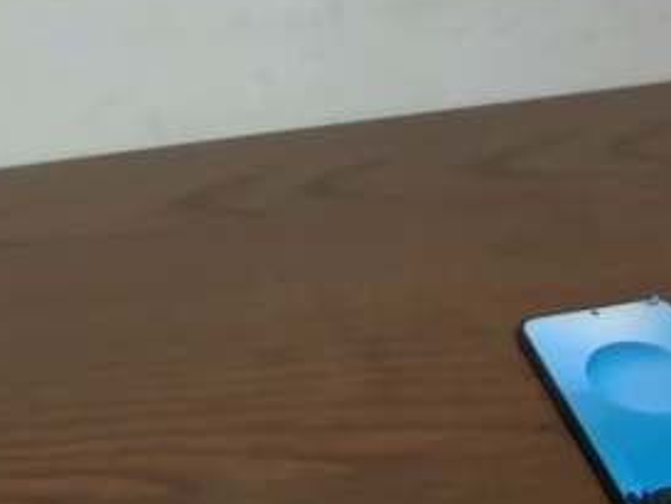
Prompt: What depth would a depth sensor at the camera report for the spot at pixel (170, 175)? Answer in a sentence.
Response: Its depth is about 56.7 centimetres.

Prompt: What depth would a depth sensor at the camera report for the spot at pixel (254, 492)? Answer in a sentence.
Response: Its depth is about 31.6 centimetres.

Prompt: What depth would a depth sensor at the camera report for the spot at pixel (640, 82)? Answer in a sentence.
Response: Its depth is about 65.0 centimetres.

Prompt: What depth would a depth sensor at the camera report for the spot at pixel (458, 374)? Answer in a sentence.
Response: Its depth is about 37.0 centimetres.

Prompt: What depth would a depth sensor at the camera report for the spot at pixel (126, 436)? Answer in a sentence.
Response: Its depth is about 34.5 centimetres.

